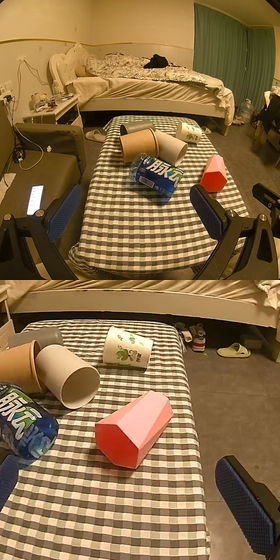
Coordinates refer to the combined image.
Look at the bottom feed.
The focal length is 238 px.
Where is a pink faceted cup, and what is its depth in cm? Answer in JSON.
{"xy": [135, 428], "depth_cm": 24.9}
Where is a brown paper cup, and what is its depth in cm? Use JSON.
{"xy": [14, 367], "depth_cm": 32.8}
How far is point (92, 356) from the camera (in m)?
0.46
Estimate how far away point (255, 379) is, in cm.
120.1
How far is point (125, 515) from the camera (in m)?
0.23
